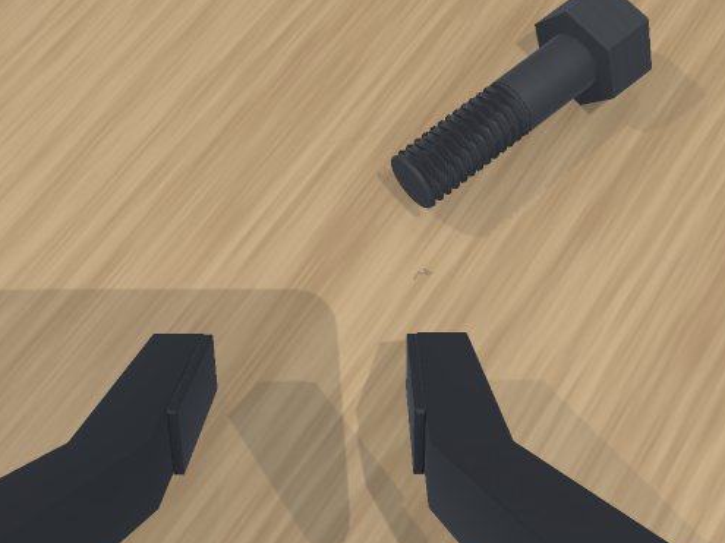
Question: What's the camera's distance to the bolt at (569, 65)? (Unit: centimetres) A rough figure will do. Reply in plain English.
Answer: The camera is 13 cm from the bolt at (569, 65).

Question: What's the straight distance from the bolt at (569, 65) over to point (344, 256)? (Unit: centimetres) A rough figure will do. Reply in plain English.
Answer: approx 5 cm

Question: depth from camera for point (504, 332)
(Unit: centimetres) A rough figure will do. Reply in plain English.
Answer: 13 cm or so.

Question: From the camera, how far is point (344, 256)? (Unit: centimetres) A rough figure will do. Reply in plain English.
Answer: Roughly 14 cm from the viewpoint.

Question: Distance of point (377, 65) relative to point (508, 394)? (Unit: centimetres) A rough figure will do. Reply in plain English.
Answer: 7 cm or so.

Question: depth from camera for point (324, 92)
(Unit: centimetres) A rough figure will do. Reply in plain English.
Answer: Roughly 15 cm from the viewpoint.

